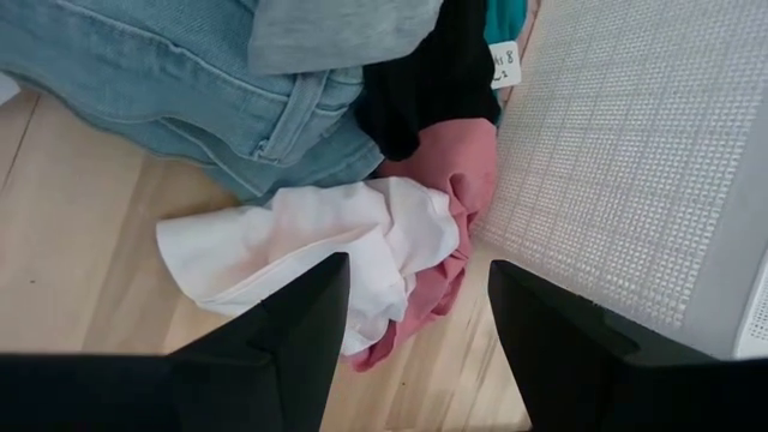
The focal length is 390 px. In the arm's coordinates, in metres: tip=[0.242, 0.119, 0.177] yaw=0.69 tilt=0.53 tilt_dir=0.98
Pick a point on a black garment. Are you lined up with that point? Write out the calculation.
Black garment: pixel (427, 88)
Spot straight below the gripper: (276, 200)
Offset right in the picture ~ 0.092 m
Offset up in the picture ~ 0.069 m
Picture right, in the arm's axes = (cos(yaw), sin(yaw)) = (cos(0.69), sin(0.69)) = (0.771, 0.637)
Picture up, in the arm's axes = (-sin(yaw), cos(yaw)) = (-0.637, 0.771)
Move = offset right * picture right + offset up * picture up = 0.092 * (0.771, 0.637) + 0.069 * (-0.637, 0.771) = (0.027, 0.112) m
Goal = tip + move = (0.242, 0.119) + (0.027, 0.112) = (0.269, 0.231) m
Distance to move = sqrt(0.027**2 + 0.112**2) = 0.115 m
Lined up (within 0.02 m)? 0.115 >= 0.02, so no
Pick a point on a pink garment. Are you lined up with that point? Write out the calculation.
Pink garment: pixel (451, 163)
Spot straight below the gripper: (276, 200)
Offset right in the picture ~ 0.111 m
Offset up in the picture ~ 0.021 m
Picture right, in the arm's axes = (cos(yaw), sin(yaw)) = (cos(0.69), sin(0.69)) = (0.771, 0.637)
Picture up, in the arm's axes = (-sin(yaw), cos(yaw)) = (-0.637, 0.771)
Move = offset right * picture right + offset up * picture up = 0.111 * (0.771, 0.637) + 0.021 * (-0.637, 0.771) = (0.072, 0.087) m
Goal = tip + move = (0.242, 0.119) + (0.072, 0.087) = (0.314, 0.206) m
Distance to move = sqrt(0.072**2 + 0.087**2) = 0.113 m
Lined up (within 0.02 m)? 0.113 >= 0.02, so no
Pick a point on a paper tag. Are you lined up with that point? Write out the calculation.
Paper tag: pixel (508, 77)
Spot straight below the gripper: (276, 200)
Offset right in the picture ~ 0.198 m
Offset up in the picture ~ 0.086 m
Picture right, in the arm's axes = (cos(yaw), sin(yaw)) = (cos(0.69), sin(0.69)) = (0.771, 0.637)
Picture up, in the arm's axes = (-sin(yaw), cos(yaw)) = (-0.637, 0.771)
Move = offset right * picture right + offset up * picture up = 0.198 * (0.771, 0.637) + 0.086 * (-0.637, 0.771) = (0.098, 0.192) m
Goal = tip + move = (0.242, 0.119) + (0.098, 0.192) = (0.340, 0.311) m
Distance to move = sqrt(0.098**2 + 0.192**2) = 0.216 m
Lined up (within 0.02 m)? 0.216 >= 0.02, so no
